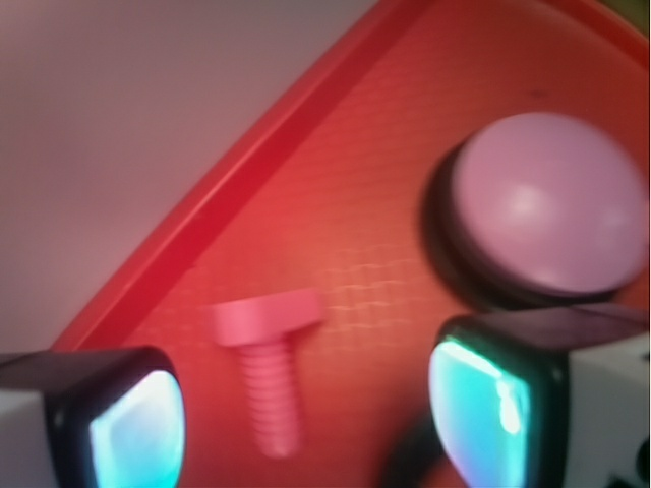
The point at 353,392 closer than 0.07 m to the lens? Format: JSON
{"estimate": false}
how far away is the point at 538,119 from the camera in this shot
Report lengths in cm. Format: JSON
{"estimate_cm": 12.4}
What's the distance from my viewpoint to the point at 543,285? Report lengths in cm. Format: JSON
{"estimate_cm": 10.5}
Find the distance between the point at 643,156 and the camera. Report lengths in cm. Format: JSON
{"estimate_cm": 15.2}
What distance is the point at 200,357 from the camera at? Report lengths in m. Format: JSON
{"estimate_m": 0.144}
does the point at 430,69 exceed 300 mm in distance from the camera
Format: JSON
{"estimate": false}
